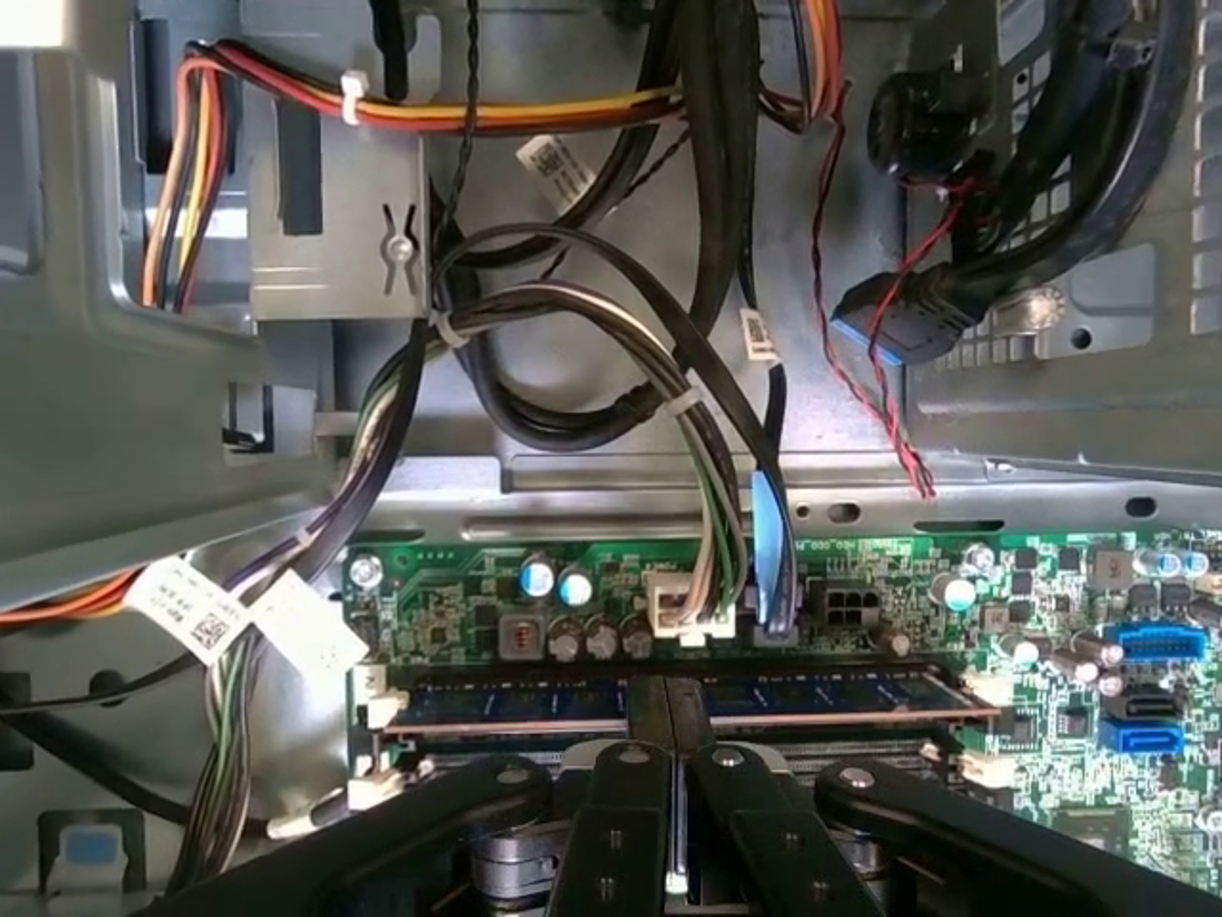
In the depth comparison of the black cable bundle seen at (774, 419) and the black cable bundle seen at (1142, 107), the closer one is the black cable bundle seen at (1142, 107).
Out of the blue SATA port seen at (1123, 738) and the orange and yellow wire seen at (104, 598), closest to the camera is the orange and yellow wire.
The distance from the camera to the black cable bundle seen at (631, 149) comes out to 6 inches.
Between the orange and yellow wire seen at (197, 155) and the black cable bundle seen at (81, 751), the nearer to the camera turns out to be the orange and yellow wire.
